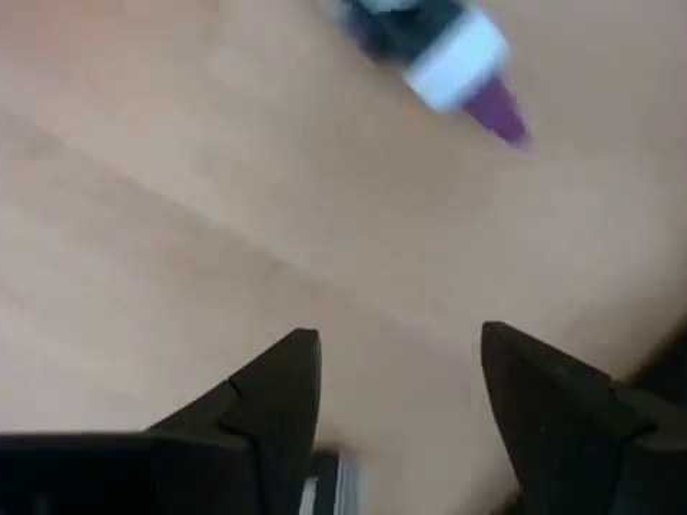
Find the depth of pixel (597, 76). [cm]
13.9 centimeters

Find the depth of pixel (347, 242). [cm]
16.8 centimeters

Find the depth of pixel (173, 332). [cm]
19.0 centimeters

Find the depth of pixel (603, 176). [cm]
15.0 centimeters

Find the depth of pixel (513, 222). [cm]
15.9 centimeters

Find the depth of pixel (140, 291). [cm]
18.4 centimeters

